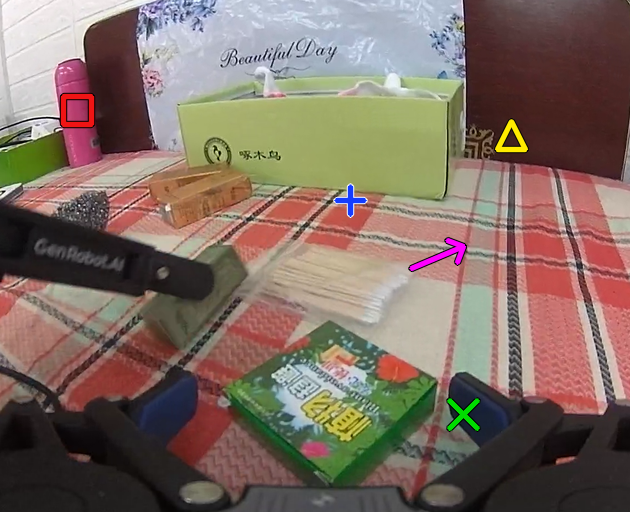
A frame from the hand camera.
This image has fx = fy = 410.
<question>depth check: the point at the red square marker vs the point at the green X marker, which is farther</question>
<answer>The point at the red square marker</answer>
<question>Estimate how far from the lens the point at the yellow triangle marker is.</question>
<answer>439 mm</answer>
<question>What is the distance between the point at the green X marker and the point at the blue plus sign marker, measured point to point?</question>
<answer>265 mm</answer>
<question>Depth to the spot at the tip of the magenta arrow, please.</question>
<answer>283 mm</answer>
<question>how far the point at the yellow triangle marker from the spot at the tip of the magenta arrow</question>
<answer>246 mm</answer>
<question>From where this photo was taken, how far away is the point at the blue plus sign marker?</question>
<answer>360 mm</answer>
